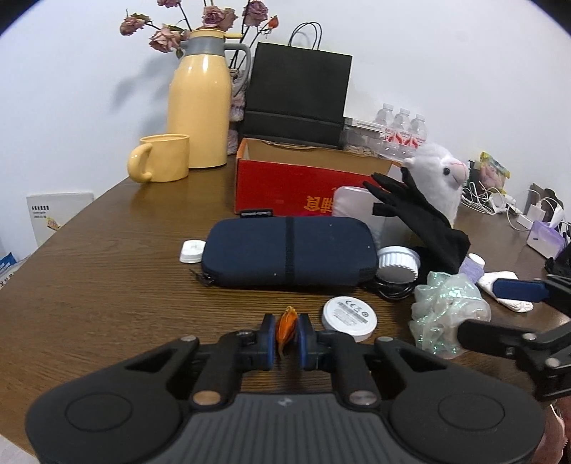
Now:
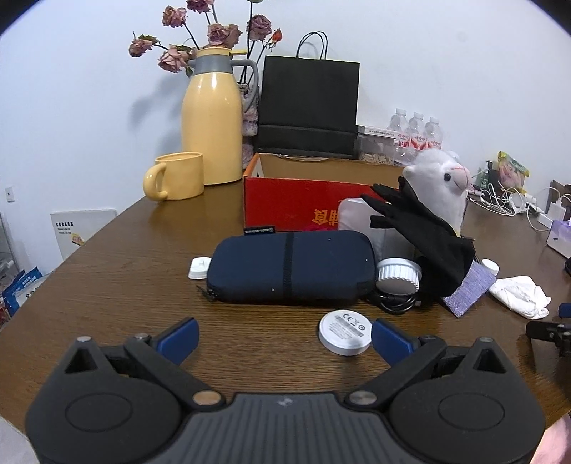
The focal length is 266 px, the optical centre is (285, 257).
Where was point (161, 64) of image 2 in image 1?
[152, 43]
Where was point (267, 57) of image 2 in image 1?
[259, 44]
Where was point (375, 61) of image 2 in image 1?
[366, 55]
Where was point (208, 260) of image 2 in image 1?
[201, 243]
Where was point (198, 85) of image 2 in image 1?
[188, 66]
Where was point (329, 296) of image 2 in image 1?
[332, 282]
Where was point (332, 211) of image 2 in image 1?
[324, 199]
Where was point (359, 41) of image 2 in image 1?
[352, 35]
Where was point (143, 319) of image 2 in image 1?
[134, 306]
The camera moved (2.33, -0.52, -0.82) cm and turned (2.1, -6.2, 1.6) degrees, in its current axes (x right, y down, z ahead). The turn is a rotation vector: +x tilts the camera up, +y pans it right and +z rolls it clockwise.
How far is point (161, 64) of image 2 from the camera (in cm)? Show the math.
Same point in image 1: (152, 43)
Lens distortion: too large to triangulate
Estimated depth ≈ 43.7 cm
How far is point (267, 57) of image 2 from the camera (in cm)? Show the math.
Same point in image 1: (259, 44)
Lens distortion: too large to triangulate
Estimated depth ≈ 54.2 cm
